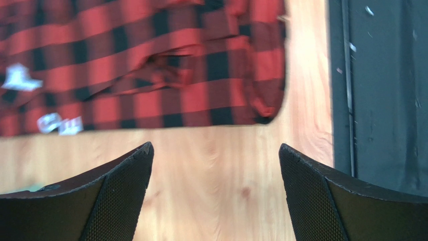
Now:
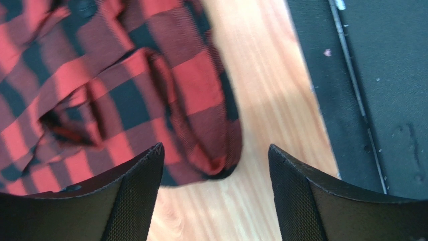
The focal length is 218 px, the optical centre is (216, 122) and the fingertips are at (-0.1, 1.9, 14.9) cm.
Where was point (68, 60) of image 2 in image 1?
[190, 27]
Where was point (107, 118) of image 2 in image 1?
[197, 70]
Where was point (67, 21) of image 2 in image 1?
[199, 6]
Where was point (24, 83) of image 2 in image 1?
[139, 32]
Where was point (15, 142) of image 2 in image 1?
[101, 70]
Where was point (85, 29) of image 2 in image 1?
[210, 14]
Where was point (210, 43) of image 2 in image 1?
[284, 45]
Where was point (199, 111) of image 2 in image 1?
[263, 80]
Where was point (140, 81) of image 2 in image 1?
[233, 54]
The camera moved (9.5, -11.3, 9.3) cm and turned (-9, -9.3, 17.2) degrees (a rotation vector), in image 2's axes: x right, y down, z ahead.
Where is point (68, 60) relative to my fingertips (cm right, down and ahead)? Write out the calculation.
Match in image 1: (190, 27)
Lens distortion: small
With the camera's turn undone = (190, 27) rotated by (9, 9.3, -17.2) degrees = (190, -7)
Shift in x = 190 - 68 = 122 px
Pixels from centre = 190 - 216 = -26 px
Depth = (focal length * move right - pixels from centre * move ahead) / shift = (218 * 9.5 - (-26) * 9.3) / 122 = (2071 - (-241.8)) / 122 = 2312.8 / 122 = 19.0 cm
Right of the camera ~ -13.1 cm
Down from the camera ~ -5.4 cm
Offset = (right, down, depth) - fingertips = (-13.1, -5.4, 19.0) - (-0.1, 1.9, 14.9) = (-13.0, -7.3, 4.1) cm
Between the fingers? no
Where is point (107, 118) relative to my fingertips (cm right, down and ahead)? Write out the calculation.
Match in image 1: (197, 70)
Lens distortion: small
With the camera's turn undone = (197, 70) rotated by (9, 9.3, -17.2) degrees = (211, 36)
Shift in x = 211 - 107 = 104 px
Pixels from centre = 211 - 216 = -5 px
Depth = (focal length * move right - pixels from centre * move ahead) / shift = (218 * 9.5 - (-5) * 9.3) / 104 = (2071 - (-46.5)) / 104 = 2117.5 / 104 = 20.4 cm
Right of the camera ~ -10.4 cm
Down from the camera ~ -0.3 cm
Offset = (right, down, depth) - fingertips = (-10.4, -0.3, 20.4) - (-0.1, 1.9, 14.9) = (-10.3, -2.2, 5.5) cm
Between the fingers? no
